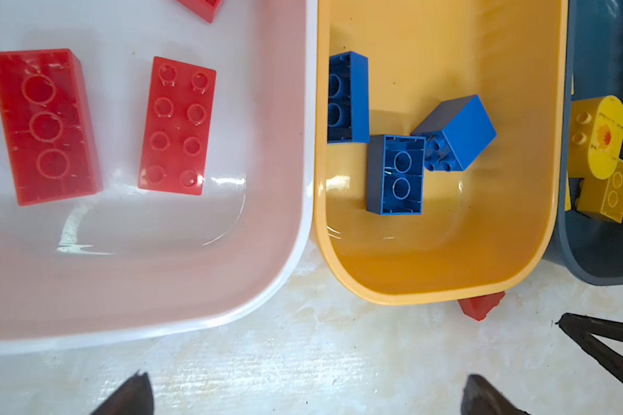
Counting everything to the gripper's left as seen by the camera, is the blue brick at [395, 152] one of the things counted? no
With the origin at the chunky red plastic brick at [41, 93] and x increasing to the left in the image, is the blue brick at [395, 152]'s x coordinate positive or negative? negative
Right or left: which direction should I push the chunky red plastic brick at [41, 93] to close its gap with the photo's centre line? right
